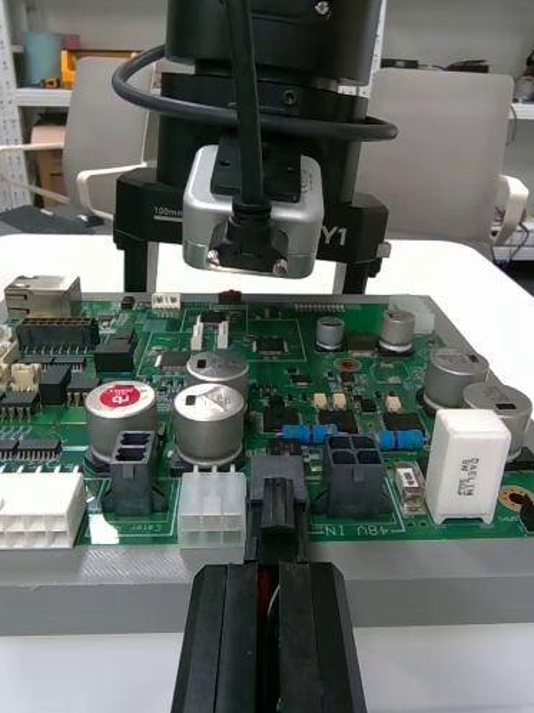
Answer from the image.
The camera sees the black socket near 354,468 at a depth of 119 mm.
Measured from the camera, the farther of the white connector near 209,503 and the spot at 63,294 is the spot at 63,294.
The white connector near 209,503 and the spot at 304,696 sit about 45 mm from each other.
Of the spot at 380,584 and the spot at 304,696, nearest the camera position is the spot at 304,696.
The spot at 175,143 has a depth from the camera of 226 mm.
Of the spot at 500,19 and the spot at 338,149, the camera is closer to the spot at 338,149.
